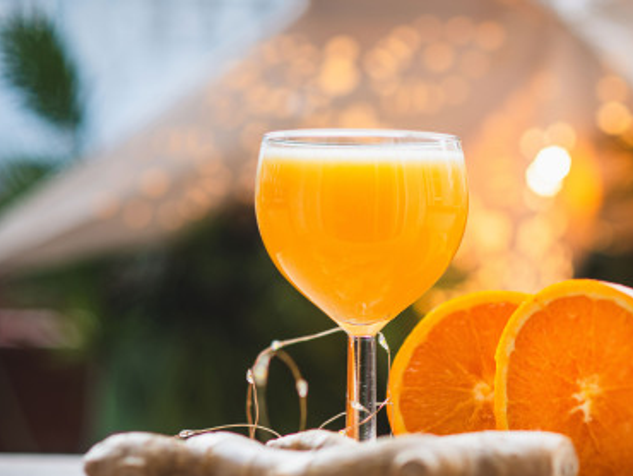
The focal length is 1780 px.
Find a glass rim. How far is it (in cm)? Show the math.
Pixel: (354, 137)
Endpoints: (262, 136), (459, 137)
Size in the image = sqrt((459 - 262)^2 + (137 - 136)^2) = 197 px
Real size ≈ 7.0 cm
Distance = focal length * real size / size in the image = 1780 * 7.0 / 197 = 63.2 cm
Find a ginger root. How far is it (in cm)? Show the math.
Pixel: (341, 470)
Endpoints: (84, 466), (577, 470)
Size in the image = sqrt((577 - 84)^2 + (470 - 466)^2) = 493 px
Real size ≈ 15.3 cm
Distance = focal length * real size / size in the image = 1780 * 15.3 / 493 = 55.2 cm
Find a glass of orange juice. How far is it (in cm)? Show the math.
Pixel: (361, 232)
Endpoints: (358, 132), (365, 437)
Size in the image = sqrt((365 - 358)^2 + (437 - 132)^2) = 305 px
Real size ≈ 10.9 cm
Distance = focal length * real size / size in the image = 1780 * 10.9 / 305 = 63.6 cm
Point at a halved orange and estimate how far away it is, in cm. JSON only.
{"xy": [601, 386], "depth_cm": 59.6}
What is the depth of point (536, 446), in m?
0.549
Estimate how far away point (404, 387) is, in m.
0.645
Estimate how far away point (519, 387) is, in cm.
60.2
